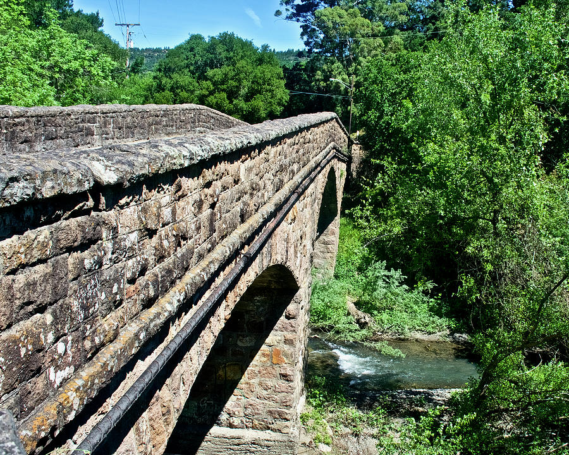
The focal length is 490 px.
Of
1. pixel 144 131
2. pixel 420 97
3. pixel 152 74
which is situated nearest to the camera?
pixel 144 131

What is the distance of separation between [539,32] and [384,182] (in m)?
7.14

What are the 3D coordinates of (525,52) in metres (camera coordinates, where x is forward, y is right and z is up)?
(9.62, 4.70, 3.42)

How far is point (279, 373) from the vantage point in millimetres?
7125

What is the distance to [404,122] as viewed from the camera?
1512cm

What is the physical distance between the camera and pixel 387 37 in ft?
89.7

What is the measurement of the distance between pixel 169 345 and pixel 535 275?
24.8 feet

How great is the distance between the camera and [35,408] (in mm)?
1595

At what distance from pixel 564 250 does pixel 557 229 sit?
0.94m

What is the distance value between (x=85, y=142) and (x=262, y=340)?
3.78 meters

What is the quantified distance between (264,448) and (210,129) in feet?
22.6

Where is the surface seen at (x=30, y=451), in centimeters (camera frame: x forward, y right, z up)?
(156, -80, -71)

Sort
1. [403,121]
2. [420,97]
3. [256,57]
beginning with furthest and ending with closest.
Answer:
[256,57] → [403,121] → [420,97]

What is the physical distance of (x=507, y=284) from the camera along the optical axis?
947cm

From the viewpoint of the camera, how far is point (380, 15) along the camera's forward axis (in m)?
29.5

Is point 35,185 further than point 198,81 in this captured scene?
No

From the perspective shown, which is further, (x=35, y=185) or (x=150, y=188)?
(x=150, y=188)

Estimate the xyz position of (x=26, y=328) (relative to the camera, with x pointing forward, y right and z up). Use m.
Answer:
(1.54, -0.81, -0.32)

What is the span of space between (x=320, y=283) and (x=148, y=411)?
12.5m

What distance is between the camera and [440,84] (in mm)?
11289

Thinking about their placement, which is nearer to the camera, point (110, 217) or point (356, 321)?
point (110, 217)

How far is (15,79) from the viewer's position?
9.70m

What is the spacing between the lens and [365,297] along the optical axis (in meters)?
14.0
